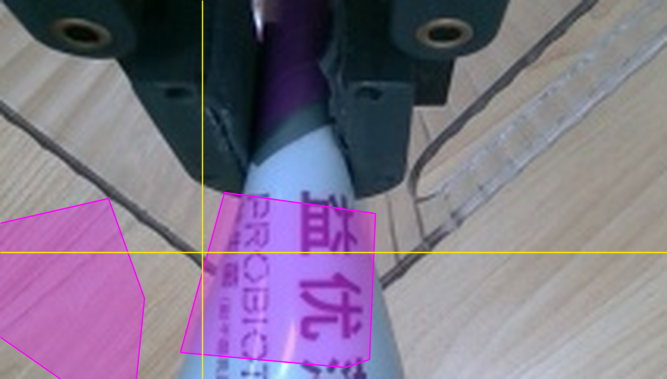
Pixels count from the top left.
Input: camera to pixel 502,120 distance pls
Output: 22.2 cm
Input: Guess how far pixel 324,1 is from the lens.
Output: 9.1 cm
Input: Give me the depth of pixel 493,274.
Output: 25.4 cm
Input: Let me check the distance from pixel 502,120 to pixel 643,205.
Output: 6.4 cm
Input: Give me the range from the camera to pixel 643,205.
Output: 23.7 cm
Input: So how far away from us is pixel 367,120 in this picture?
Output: 8.3 cm
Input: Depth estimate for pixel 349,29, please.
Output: 7.7 cm
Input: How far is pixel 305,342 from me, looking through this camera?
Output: 7.9 cm
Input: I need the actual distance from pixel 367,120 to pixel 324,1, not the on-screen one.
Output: 2.0 cm
